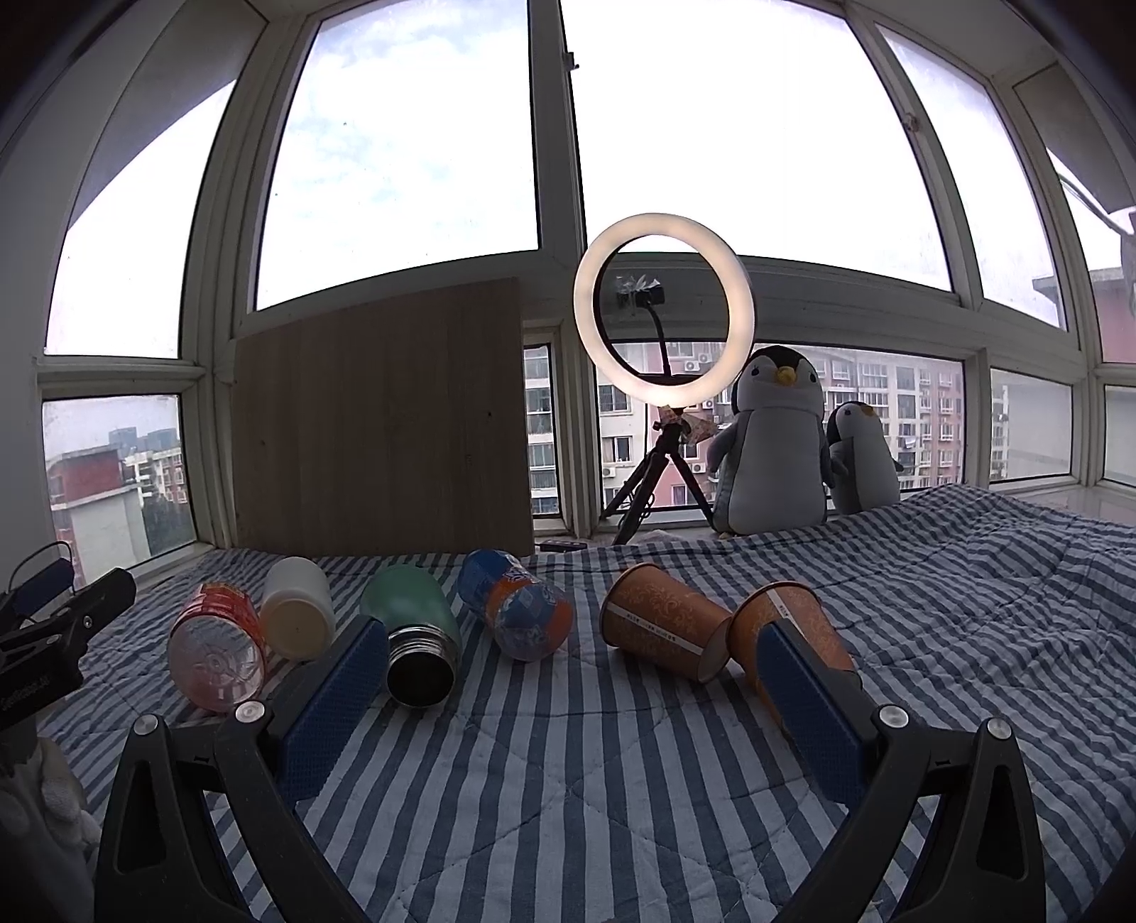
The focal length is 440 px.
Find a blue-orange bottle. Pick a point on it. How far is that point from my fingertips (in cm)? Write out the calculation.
Where the fingertips would meet: at (573, 613), depth ≈ 12.9 cm
Blue-orange bottle: at (515, 615), depth ≈ 30.9 cm
Ahead = object depth - fingertip depth = 30.9 - 12.9 = 18.0 cm
Right of the fingertips ≈ -4.1 cm
Down from the fingertips ≈ 5.2 cm
Straight-line distance = √(ahead² + right² + down²) = √(18.0² + (-4.1)² + 5.2²) = 19.2 cm
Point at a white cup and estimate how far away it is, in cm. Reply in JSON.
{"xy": [299, 618], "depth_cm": 30.2}
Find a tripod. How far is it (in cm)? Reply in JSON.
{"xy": [664, 334], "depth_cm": 58.5}
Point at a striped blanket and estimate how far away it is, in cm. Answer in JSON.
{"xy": [569, 767], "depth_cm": 20.5}
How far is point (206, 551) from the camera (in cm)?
63.1
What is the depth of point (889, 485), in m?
0.568
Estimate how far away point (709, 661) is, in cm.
26.2
